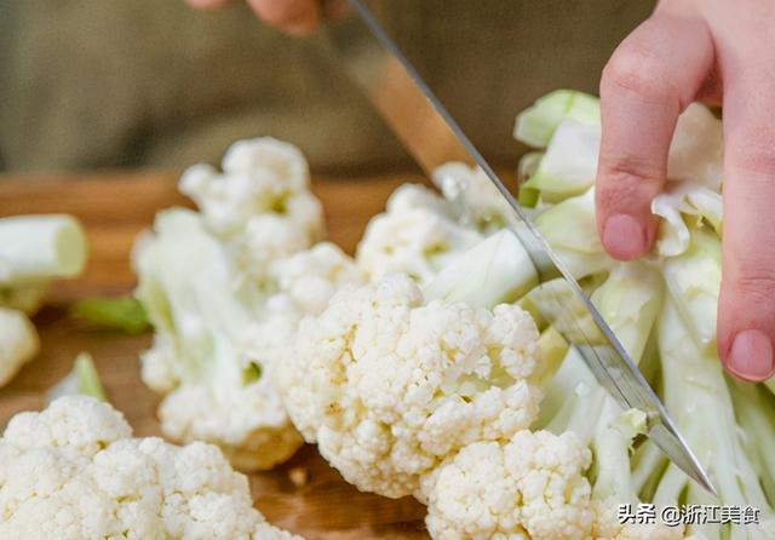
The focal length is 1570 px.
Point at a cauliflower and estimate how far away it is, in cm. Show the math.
Position in the image: (234, 298)
Edges: (214, 443), (258, 141)
Size in the image = sqrt((258 - 214)^2 + (443 - 141)^2) = 305 px
Actual size ≈ 9.0 cm
Depth = focal length * actual size / size in the image = 1570 * 9.0 / 305 = 46.3 cm
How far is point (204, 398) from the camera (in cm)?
43.6
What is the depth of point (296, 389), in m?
0.387
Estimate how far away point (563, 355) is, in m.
0.387
